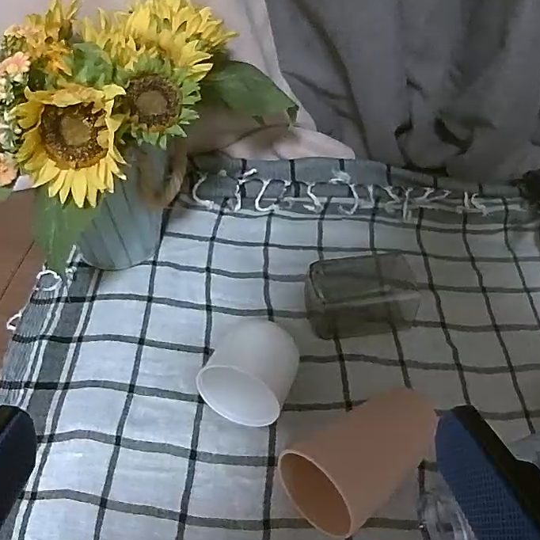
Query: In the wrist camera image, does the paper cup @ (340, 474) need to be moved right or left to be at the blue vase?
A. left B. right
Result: A
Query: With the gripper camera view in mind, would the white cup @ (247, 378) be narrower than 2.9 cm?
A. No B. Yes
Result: A
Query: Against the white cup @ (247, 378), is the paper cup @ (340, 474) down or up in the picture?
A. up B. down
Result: B
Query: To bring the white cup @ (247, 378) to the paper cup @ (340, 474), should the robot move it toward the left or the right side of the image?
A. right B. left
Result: A
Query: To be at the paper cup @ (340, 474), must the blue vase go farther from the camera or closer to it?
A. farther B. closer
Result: B
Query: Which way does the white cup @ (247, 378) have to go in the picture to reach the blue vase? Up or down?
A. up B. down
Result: A
